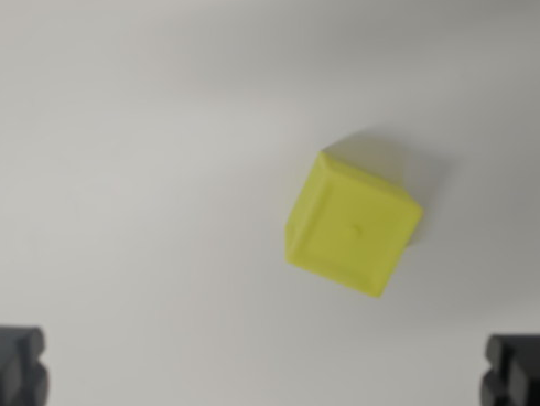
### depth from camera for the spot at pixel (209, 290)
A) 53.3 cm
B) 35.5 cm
B) 35.5 cm

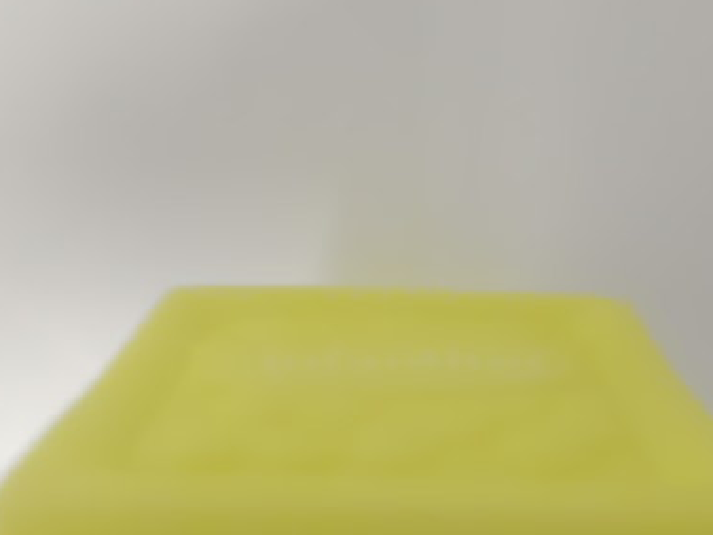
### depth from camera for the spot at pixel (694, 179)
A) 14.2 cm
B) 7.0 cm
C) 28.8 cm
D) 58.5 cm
A) 14.2 cm

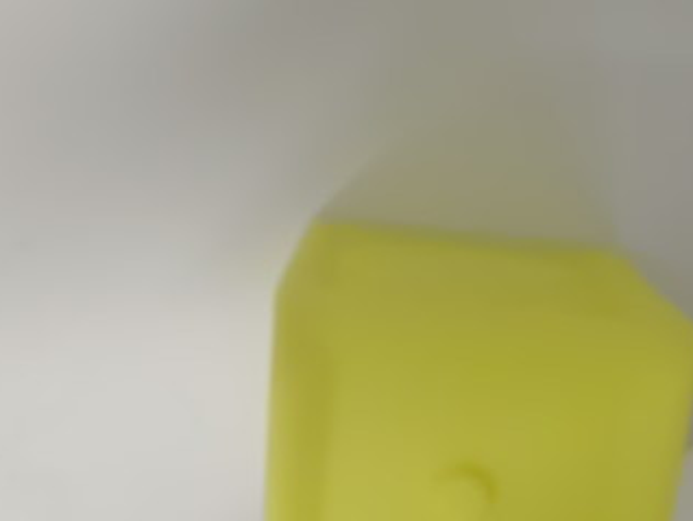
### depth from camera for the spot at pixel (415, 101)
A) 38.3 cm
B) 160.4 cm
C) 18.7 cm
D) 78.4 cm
C) 18.7 cm

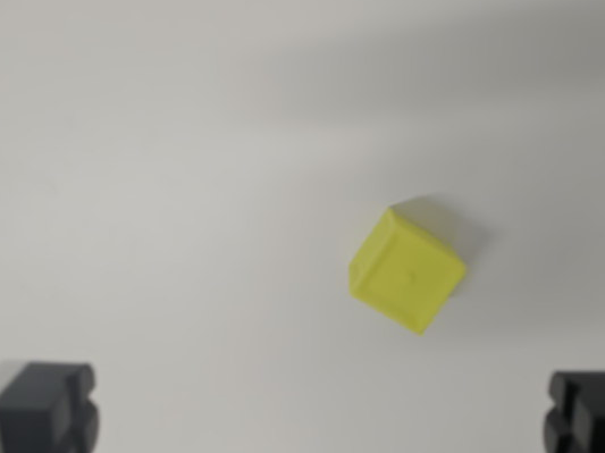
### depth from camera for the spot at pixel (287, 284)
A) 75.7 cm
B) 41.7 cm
B) 41.7 cm

